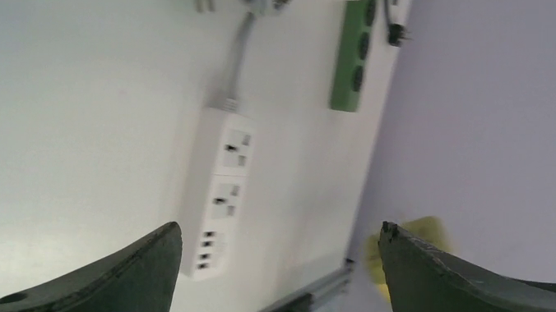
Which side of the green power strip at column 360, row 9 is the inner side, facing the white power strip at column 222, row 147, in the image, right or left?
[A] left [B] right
A
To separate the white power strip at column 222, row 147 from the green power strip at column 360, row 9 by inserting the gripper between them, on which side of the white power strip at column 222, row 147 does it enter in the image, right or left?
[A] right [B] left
A
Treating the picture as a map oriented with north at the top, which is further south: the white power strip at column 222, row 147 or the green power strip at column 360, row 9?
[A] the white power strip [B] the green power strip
A
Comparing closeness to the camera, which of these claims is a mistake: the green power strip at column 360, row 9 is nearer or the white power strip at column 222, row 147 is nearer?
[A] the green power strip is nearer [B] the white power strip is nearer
A
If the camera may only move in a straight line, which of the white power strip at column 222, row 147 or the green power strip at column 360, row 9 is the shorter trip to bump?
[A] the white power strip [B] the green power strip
A
